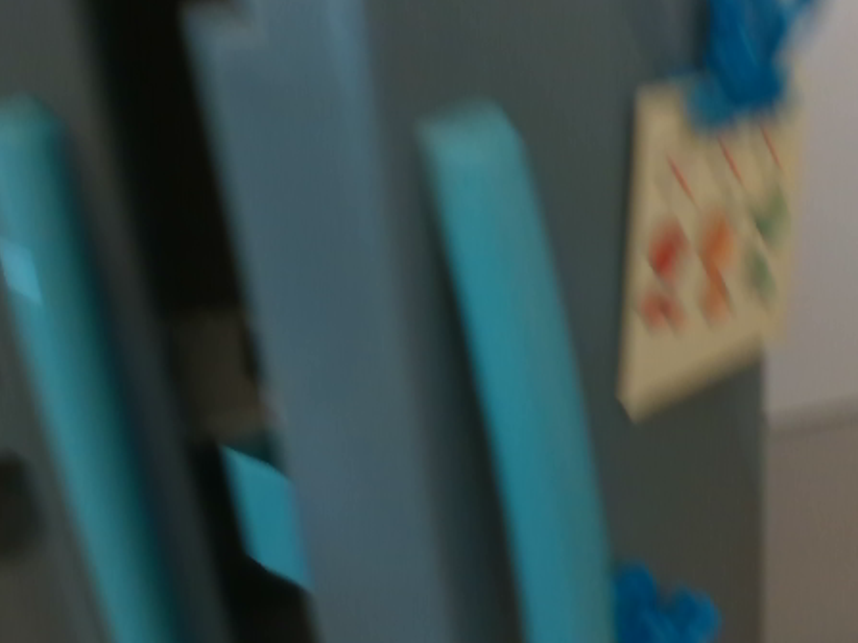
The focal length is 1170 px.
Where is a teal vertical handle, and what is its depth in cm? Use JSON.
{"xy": [492, 227], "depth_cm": 21.8}
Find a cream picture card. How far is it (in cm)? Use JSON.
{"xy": [711, 217], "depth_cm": 29.9}
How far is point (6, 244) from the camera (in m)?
0.277
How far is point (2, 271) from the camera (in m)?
0.286
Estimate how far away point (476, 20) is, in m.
0.220
